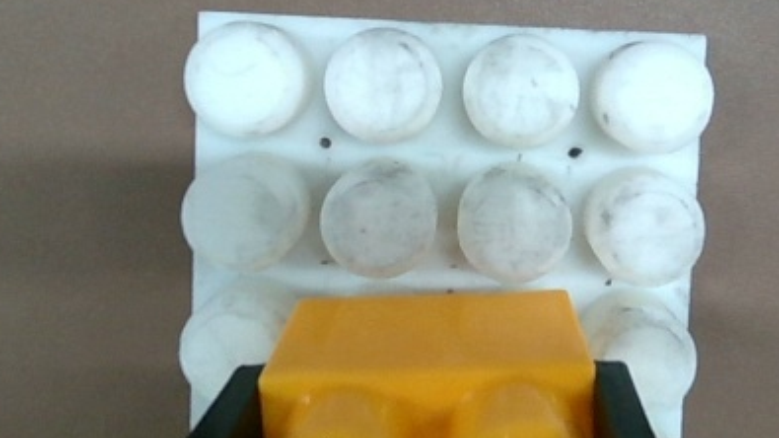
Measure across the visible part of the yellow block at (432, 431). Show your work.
Physical size: about 5.8 cm
Opposite edges: (267, 435), (590, 428)
Apparent size = sqrt((590 - 267)^2 + (435 - 428)^2) = 323 px
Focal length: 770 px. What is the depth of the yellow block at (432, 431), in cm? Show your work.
Depth = focal length * physical size / apparent size = 770 * 5.8 / 323 = 13.8 cm
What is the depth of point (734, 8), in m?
0.193
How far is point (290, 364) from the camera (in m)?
0.139
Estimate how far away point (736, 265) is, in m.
0.197
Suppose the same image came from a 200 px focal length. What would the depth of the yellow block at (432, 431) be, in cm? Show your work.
Depth = focal length * physical size / apparent size = 200 * 5.8 / 323 = 3.6 cm
